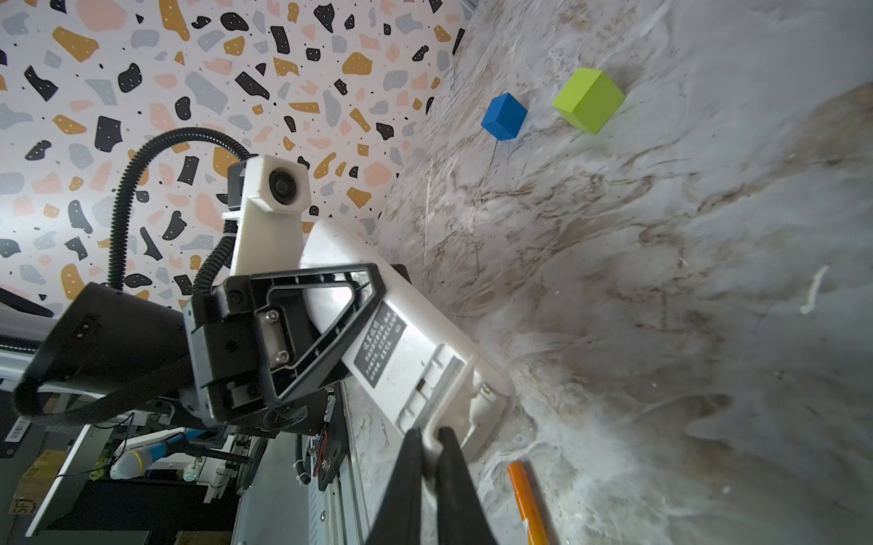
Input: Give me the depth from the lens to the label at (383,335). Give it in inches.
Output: 5.5 inches.
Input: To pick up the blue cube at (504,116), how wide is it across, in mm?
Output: 38 millimeters.
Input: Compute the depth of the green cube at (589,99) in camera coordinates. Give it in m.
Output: 0.216 meters.
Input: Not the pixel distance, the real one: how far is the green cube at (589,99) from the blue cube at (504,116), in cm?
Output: 10.9 centimeters.
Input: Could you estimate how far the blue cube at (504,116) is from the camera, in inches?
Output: 12.3 inches.
